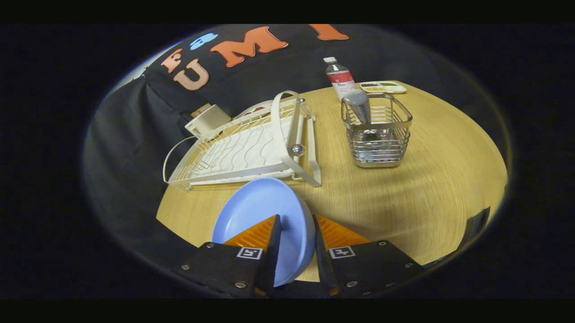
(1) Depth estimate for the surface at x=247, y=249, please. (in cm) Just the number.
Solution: 7.4
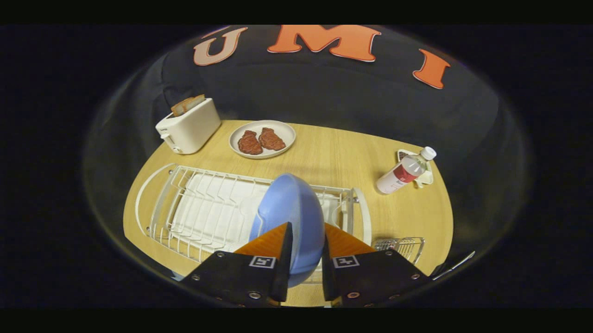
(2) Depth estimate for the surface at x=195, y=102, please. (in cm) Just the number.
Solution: 32.1
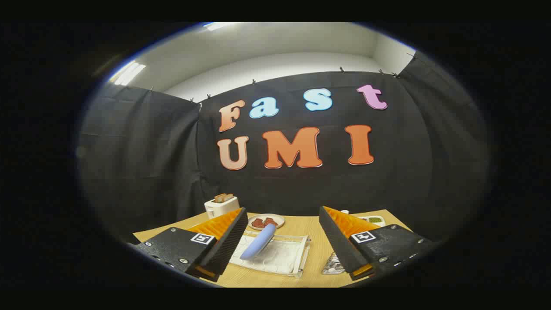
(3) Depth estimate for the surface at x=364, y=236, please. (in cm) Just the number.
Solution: 6.6
